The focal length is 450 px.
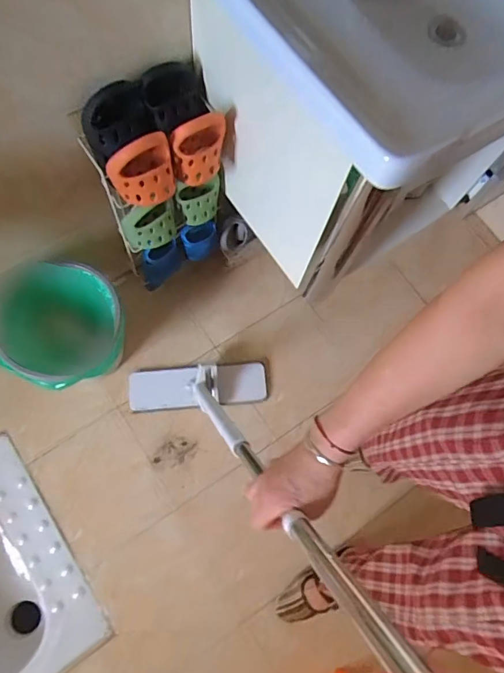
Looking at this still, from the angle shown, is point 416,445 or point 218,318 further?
point 218,318

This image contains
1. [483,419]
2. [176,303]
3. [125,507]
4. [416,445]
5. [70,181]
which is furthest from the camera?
[176,303]

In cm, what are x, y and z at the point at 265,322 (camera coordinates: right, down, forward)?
(3.7, -3.7, 124.0)

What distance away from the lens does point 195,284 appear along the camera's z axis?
1.249 m

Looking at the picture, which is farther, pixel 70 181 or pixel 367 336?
pixel 367 336

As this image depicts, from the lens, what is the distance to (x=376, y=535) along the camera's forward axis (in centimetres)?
112.1

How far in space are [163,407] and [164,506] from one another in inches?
9.46

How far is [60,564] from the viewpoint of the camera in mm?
1058

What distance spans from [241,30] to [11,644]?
137.2 cm

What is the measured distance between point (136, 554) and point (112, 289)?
62.5cm

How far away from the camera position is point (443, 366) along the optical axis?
0.363 meters

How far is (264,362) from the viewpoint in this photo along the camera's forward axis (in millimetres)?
1222

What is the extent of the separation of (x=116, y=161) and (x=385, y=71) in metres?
0.424

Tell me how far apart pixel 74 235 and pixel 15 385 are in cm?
42.8

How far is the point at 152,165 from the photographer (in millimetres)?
803

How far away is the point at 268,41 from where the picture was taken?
54.3 cm

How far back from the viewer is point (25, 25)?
59.2cm

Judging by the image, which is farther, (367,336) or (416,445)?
(367,336)

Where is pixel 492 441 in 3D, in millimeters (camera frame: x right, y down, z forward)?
(251, 110, 470)

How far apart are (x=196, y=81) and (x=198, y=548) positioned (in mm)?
987

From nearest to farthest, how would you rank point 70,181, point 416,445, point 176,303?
point 416,445 → point 70,181 → point 176,303

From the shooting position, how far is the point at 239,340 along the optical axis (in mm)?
1213

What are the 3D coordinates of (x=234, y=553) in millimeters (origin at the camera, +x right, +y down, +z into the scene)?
(-40, 513, 1069)
